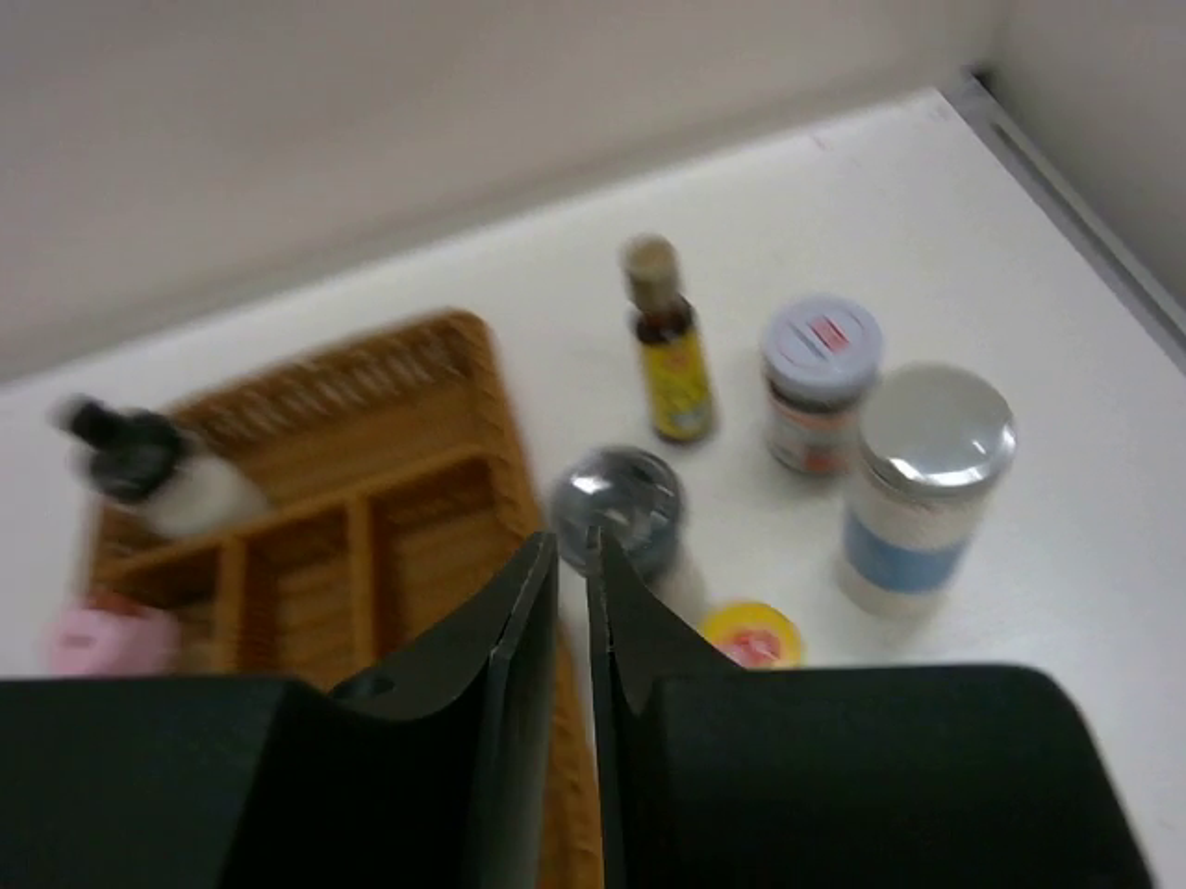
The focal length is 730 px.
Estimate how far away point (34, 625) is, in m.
0.525
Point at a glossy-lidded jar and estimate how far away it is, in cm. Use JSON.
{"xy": [821, 343], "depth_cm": 38.6}
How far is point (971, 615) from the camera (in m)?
0.387
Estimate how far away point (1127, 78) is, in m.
0.496
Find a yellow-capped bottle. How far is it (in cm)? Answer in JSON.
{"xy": [664, 332], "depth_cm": 39.7}
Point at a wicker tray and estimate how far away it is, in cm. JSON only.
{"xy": [380, 439], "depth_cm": 53.1}
